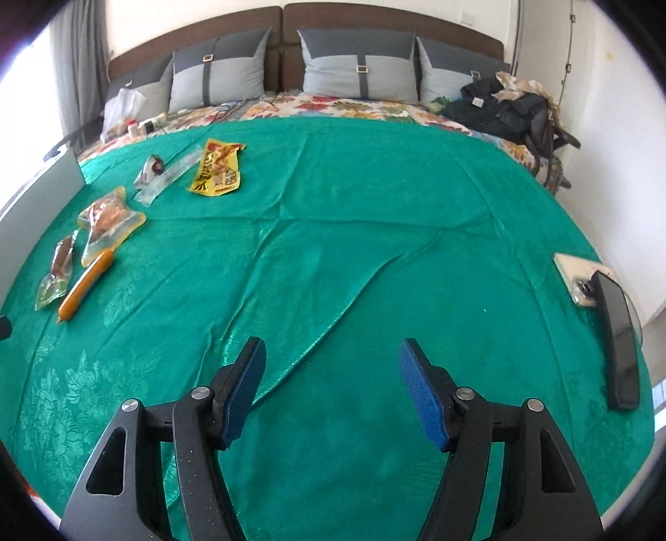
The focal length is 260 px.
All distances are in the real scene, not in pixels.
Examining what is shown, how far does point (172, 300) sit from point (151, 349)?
4.3 cm

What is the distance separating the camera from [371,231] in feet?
0.74

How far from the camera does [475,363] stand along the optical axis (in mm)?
144

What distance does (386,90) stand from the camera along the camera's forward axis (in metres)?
0.96

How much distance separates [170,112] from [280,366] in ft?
5.04

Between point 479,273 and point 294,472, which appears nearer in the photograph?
point 294,472

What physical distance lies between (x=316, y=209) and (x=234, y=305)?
0.12 meters

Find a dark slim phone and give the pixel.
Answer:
(617, 333)

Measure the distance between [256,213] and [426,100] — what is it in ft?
4.02

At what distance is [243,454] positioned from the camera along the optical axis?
108mm

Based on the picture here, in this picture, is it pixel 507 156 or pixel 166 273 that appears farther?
pixel 507 156

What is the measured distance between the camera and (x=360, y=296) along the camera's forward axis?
0.18 meters

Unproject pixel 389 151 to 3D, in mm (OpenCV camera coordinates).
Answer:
(93, -191, 356)

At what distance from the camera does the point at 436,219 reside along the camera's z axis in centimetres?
24.2

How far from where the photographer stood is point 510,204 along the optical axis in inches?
10.93

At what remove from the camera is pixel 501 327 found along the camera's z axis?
0.16 meters

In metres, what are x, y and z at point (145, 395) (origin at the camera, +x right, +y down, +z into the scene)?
(-0.120, 0.078, 0.122)

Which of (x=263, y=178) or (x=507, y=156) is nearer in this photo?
(x=263, y=178)
